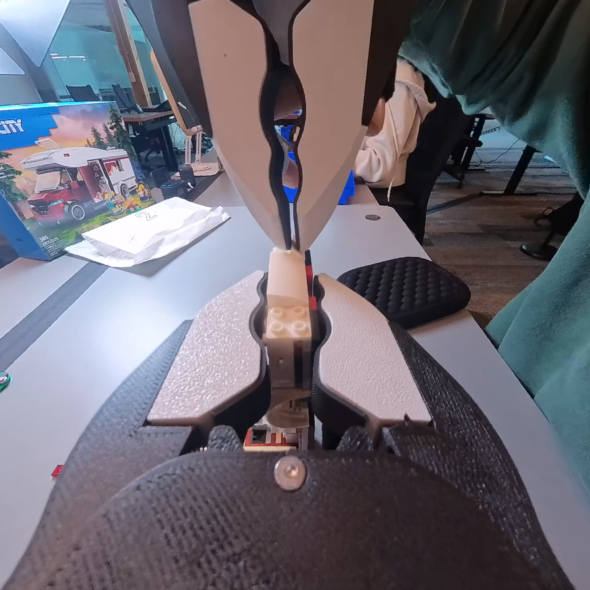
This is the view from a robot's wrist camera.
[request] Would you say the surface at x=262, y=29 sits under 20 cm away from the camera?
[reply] yep
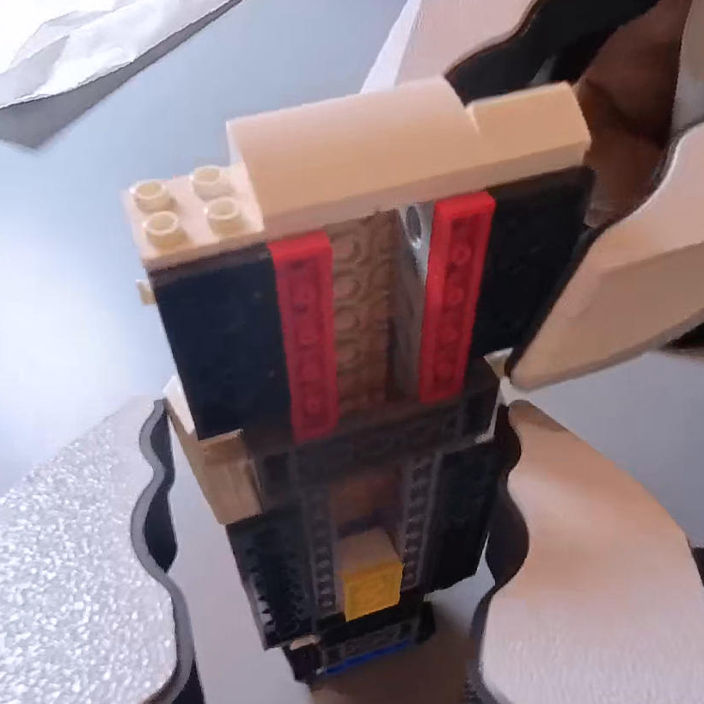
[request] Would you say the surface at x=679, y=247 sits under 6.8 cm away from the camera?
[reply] nope
